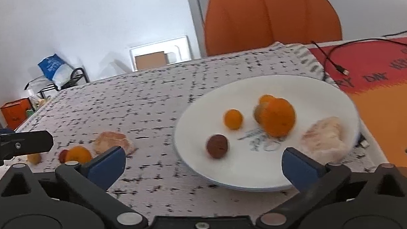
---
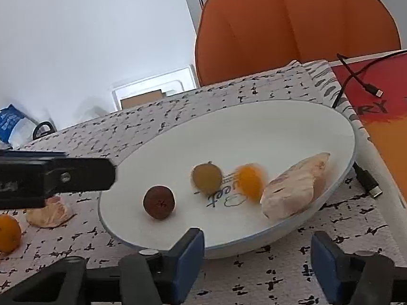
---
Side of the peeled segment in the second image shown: left.
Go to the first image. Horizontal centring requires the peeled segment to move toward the left.
